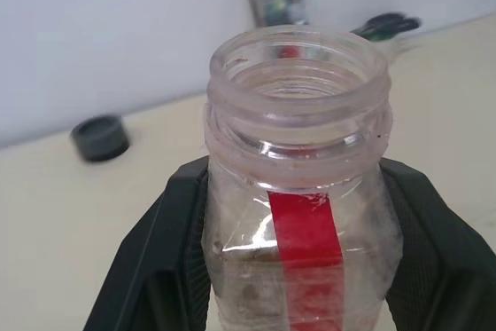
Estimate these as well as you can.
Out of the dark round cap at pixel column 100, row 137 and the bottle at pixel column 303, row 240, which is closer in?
bottle
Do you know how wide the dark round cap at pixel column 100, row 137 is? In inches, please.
2.4
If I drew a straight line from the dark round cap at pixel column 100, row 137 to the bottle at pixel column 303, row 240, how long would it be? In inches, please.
16.5
